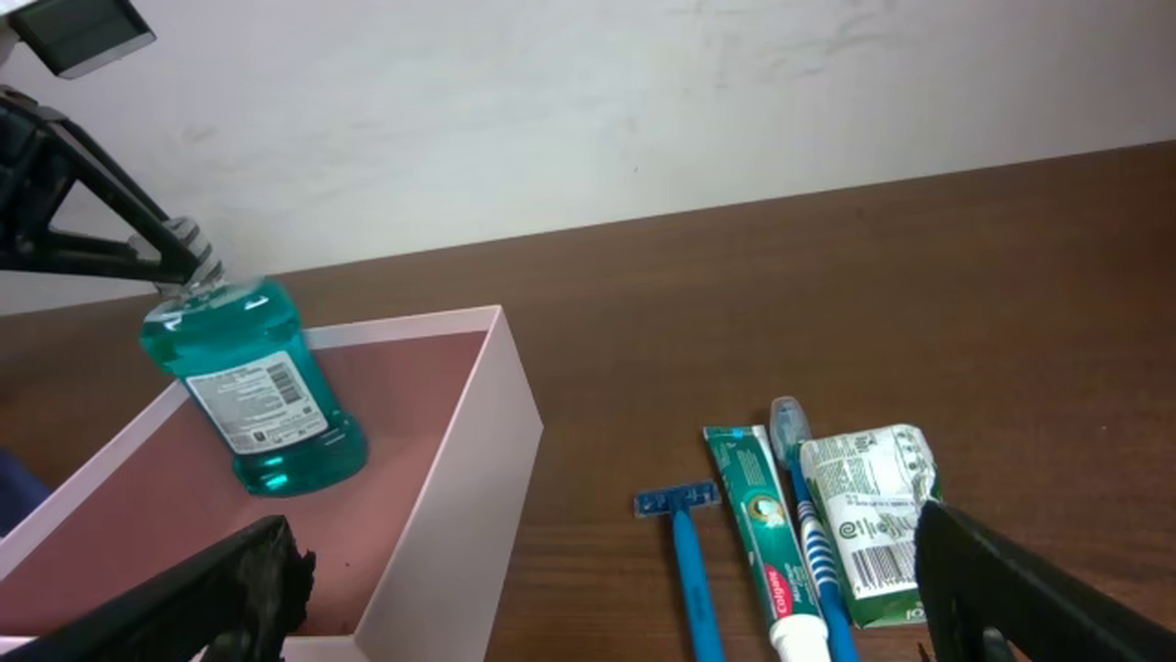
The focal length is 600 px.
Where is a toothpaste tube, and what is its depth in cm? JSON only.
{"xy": [798, 633], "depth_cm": 21.9}
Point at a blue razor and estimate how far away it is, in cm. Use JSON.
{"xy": [671, 502], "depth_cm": 29.6}
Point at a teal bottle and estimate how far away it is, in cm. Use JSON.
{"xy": [223, 339], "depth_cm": 29.2}
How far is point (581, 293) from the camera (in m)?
0.518
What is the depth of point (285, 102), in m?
0.603
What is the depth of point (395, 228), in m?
0.670
